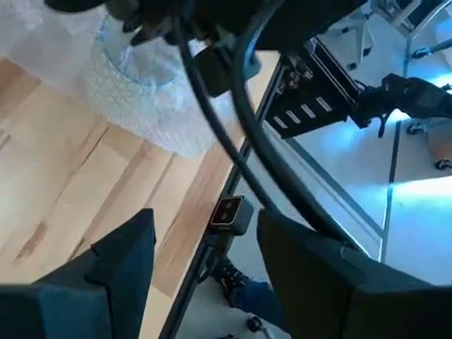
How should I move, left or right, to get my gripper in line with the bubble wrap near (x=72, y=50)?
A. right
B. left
B
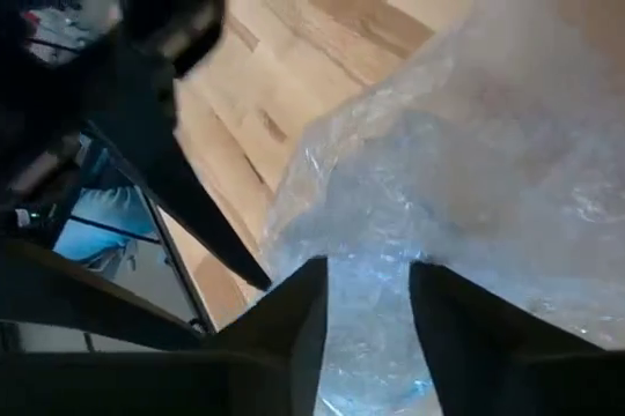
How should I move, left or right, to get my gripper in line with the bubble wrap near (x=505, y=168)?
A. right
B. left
A
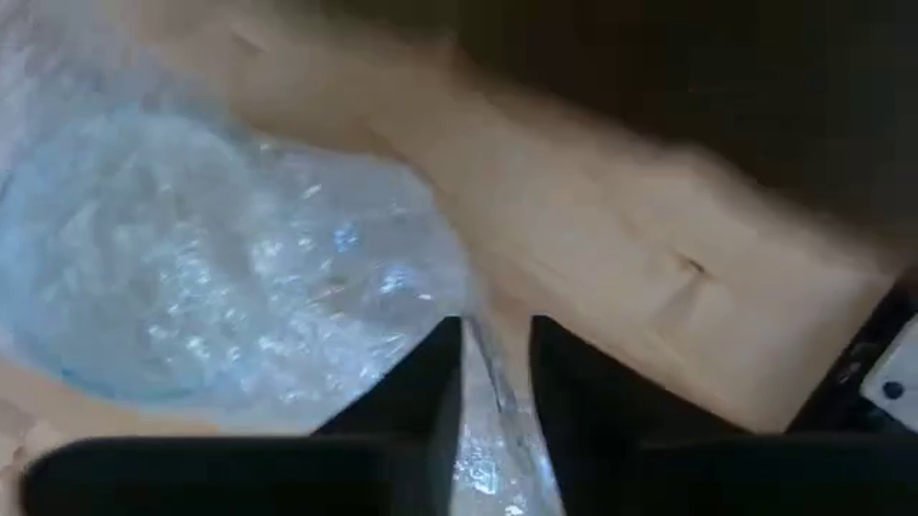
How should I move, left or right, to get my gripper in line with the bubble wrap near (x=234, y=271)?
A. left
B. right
A
